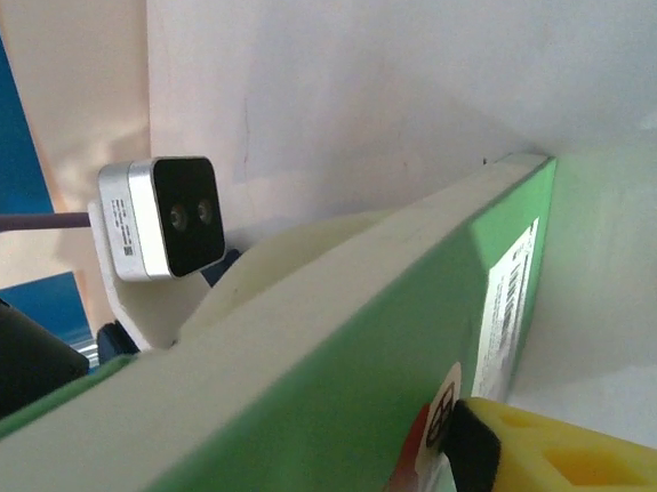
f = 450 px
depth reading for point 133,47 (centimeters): 46
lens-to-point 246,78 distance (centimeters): 28
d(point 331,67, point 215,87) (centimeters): 16
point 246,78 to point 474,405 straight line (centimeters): 25
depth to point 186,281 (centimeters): 19
